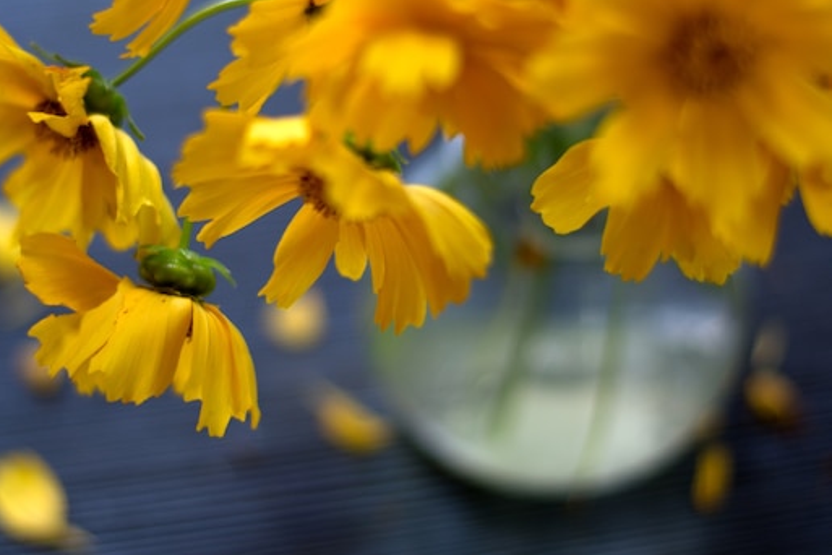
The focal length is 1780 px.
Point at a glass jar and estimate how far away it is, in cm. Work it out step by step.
Position in the image: (558, 357)
Edge pixels: (373, 335), (730, 380)
Apparent span = √((730 − 373)² + (380 − 335)²) = 360 px
Real span ≈ 9.7 cm
Depth = focal length × real span ÷ apparent span = 1780 × 9.7 ÷ 360 = 48.0 cm
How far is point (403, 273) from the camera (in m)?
0.307
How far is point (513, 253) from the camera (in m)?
0.441
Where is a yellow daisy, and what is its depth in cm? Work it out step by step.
Position in the image: (333, 215)
Edge pixels: (184, 146), (479, 276)
Apparent span = √((479 − 184)² + (276 − 146)²) = 322 px
Real span ≈ 5.5 cm
Depth = focal length × real span ÷ apparent span = 1780 × 5.5 ÷ 322 = 30.4 cm
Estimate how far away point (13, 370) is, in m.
0.539
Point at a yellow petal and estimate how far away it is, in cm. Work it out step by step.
Position in the image: (412, 62)
Edge pixels: (360, 64), (461, 60)
Apparent span = √((461 − 360)² + (64 − 60)²) = 101 px
Real span ≈ 1.5 cm
Depth = focal length × real span ÷ apparent span = 1780 × 1.5 ÷ 101 = 26.4 cm
